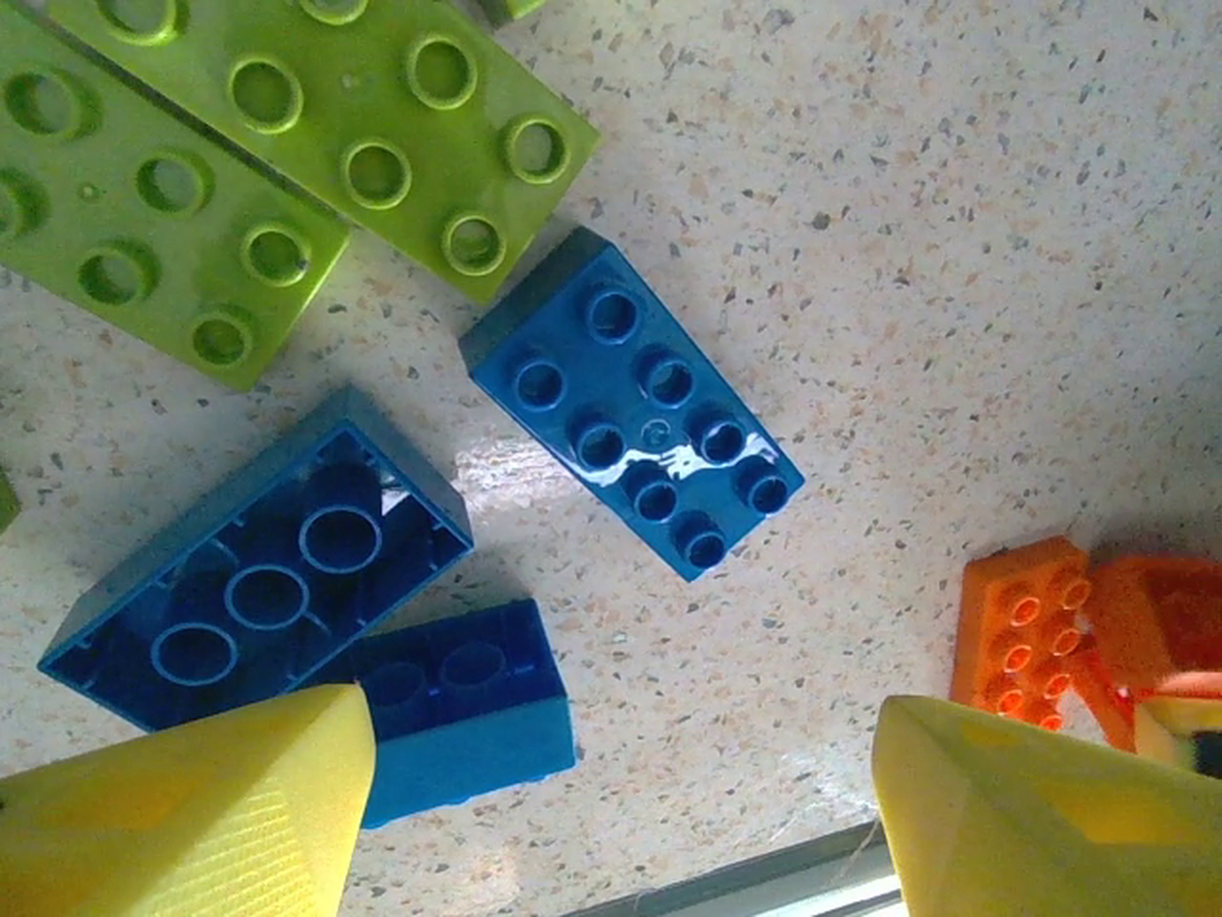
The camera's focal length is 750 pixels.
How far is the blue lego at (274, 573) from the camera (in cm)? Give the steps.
Actual size ≈ 6.5 cm
Edge pixels: (107, 707), (421, 457)
Size in pixels = sqrt((421 - 107)^2 + (707 - 457)^2) = 401 px
Depth = focal length * actual size / size in pixels = 750 * 6.5 / 401 = 12.2 cm
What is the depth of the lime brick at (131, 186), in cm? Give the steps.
Actual size ≈ 3.1 cm
Edge pixels: (60, 294), (177, 119)
Size in pixels = sqrt((177 - 60)^2 + (294 - 119)^2) = 211 px
Depth = focal length * actual size / size in pixels = 750 * 3.1 / 211 = 11.0 cm
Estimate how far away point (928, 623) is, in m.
0.205
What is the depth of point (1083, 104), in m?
0.151
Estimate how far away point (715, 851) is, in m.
0.221
